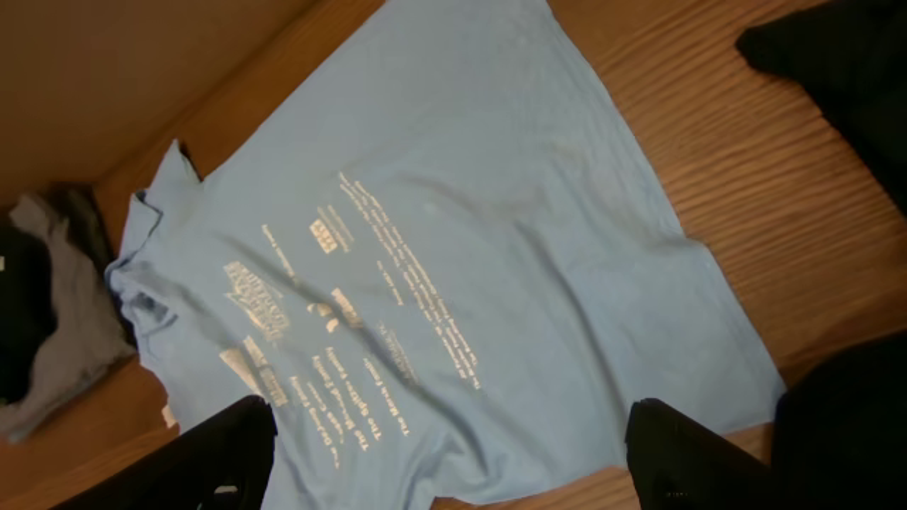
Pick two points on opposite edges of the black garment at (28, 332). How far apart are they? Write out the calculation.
Physical size ~ 20.8 cm
Endpoints: (28, 235), (28, 390)
Size in the image = 390 - 235 = 155 px
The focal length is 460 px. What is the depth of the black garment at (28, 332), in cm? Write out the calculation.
Depth = focal length * physical size / size in the image = 460 * 20.8 / 155 = 61.7 cm
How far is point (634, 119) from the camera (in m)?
0.391
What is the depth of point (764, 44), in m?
0.341
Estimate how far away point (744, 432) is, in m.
0.342
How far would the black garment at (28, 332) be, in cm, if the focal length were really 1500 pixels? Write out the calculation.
Depth = focal length * physical size / size in the image = 1500 * 20.8 / 155 = 201.3 cm
